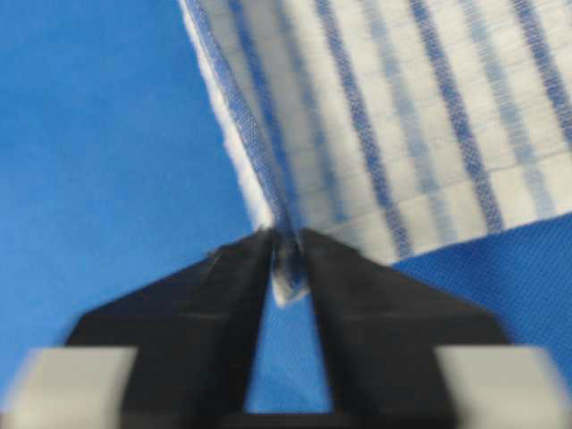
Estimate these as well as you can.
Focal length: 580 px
| depth offset the point at (23, 211) relative to the point at (492, 209) | 1 inch |
| the point at (116, 284) to the point at (246, 229) straight line | 2 inches |
| depth to the point at (212, 174) | 8 inches |
| depth reading for the point at (246, 229) | 8 inches |
| the point at (37, 248) camera depth | 8 inches |
| the point at (37, 248) to the point at (463, 31) straight line | 7 inches |
